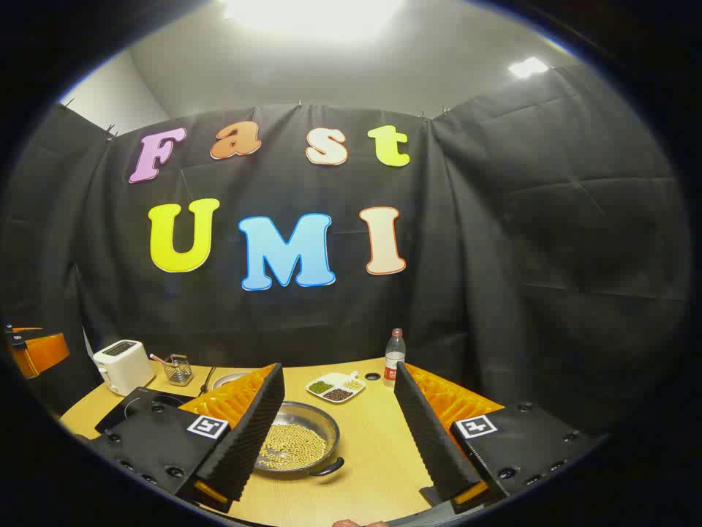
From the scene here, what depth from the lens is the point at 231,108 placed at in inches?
30.01

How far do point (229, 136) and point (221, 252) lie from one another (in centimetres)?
57.8

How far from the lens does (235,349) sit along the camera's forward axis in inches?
30.29

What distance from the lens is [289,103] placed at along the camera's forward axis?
0.854 metres

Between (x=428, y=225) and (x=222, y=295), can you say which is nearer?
(x=222, y=295)

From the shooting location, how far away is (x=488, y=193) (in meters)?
0.707

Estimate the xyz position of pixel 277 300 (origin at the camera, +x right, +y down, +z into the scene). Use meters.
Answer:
(-0.271, 0.154, 0.824)

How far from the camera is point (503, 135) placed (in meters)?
0.544

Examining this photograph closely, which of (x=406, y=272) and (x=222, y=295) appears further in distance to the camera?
(x=406, y=272)

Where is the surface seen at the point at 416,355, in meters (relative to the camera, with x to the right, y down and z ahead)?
(0.287, 0.446, 0.912)

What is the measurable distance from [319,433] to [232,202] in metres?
0.895

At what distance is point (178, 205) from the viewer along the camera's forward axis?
2.349ft

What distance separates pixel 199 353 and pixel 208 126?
3.657 ft

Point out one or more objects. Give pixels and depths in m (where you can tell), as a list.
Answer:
- dark loop handle [329, 468]
- cooktop [134, 406]
- metal pot [299, 443]: 0.370 m
- bottle [393, 356]: 0.636 m
- divided dish [336, 388]: 0.622 m

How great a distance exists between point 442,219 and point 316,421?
0.933 meters

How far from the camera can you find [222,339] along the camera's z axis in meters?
0.757

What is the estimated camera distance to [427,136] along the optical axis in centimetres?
96.6

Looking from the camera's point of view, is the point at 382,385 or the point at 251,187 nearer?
the point at 382,385
